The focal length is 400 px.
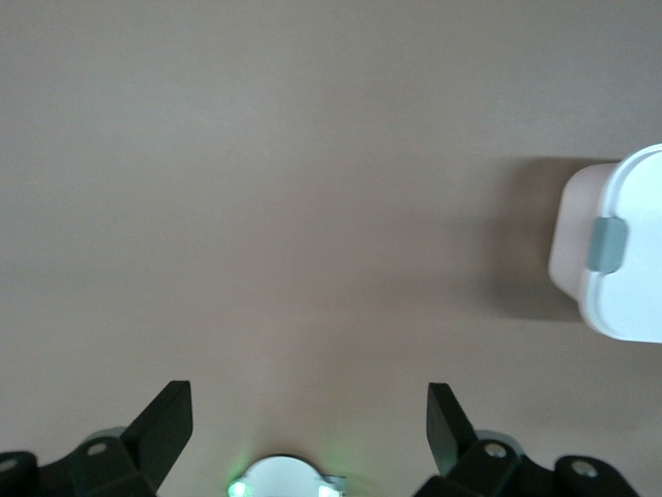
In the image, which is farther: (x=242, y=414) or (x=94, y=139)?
(x=242, y=414)

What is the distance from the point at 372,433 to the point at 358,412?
0.161ft

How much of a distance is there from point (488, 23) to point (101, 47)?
0.544m

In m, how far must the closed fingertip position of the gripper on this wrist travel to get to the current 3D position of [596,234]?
0.447

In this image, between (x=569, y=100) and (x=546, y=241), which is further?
(x=546, y=241)

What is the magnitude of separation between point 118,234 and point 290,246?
268 millimetres

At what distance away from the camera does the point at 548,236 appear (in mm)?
622

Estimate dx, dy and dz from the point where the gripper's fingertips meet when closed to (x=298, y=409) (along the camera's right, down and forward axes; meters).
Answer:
(-0.052, 0.208, 0.527)

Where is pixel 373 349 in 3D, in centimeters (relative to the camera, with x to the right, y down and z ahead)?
(6.6, 16.0, 66.6)

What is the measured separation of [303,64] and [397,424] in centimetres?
60.1

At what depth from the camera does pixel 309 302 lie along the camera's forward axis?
2.123ft

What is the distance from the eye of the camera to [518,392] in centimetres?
68.5

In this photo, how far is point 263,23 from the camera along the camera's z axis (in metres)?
0.553

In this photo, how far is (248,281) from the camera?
0.638 meters

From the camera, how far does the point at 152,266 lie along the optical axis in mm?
632

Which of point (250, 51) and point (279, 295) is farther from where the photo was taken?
point (279, 295)

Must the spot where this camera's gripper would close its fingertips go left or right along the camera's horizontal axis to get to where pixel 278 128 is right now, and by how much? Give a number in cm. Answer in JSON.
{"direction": "left", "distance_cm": 7.1}

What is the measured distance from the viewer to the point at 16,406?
2.257 feet

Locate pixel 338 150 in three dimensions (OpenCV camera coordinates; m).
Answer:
(0.007, -0.151, 0.593)

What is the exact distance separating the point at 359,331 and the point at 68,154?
0.521m

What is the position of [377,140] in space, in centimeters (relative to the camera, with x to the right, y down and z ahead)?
(6.3, -16.6, 59.0)

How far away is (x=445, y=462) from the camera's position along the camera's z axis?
122 mm

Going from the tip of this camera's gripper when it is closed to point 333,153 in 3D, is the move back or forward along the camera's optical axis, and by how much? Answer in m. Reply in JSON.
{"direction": "forward", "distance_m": 0.430}

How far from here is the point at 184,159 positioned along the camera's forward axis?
0.595 meters

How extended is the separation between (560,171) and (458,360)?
1.111ft
